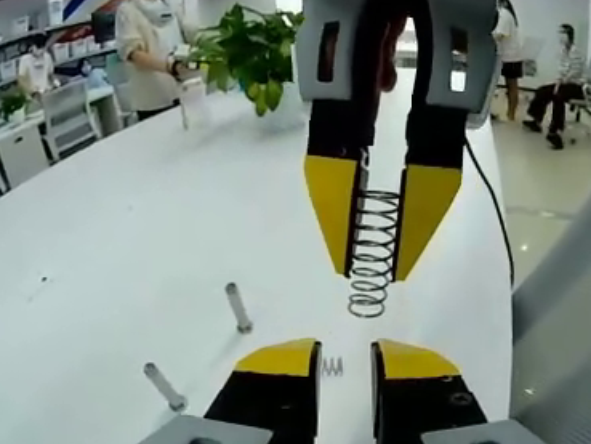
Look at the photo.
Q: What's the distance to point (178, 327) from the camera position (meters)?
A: Close to 0.332 m.
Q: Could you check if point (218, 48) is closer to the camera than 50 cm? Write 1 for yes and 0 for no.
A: 0
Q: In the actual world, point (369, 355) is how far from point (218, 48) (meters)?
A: Straight line: 0.713 m.
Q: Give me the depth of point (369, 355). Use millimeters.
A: Point (369, 355) sits about 280 mm away.
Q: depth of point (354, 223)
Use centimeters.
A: It's 12.7 cm away.
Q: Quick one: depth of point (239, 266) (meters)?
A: It's roughly 0.410 m from the lens.
